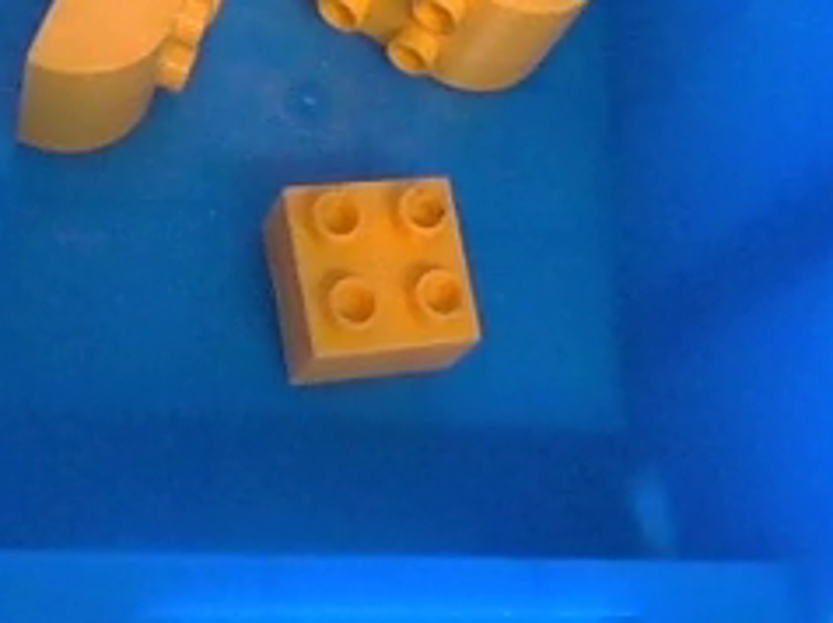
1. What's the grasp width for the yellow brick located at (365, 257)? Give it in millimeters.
35 millimeters
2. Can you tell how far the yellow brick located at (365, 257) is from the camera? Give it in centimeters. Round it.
24 centimeters
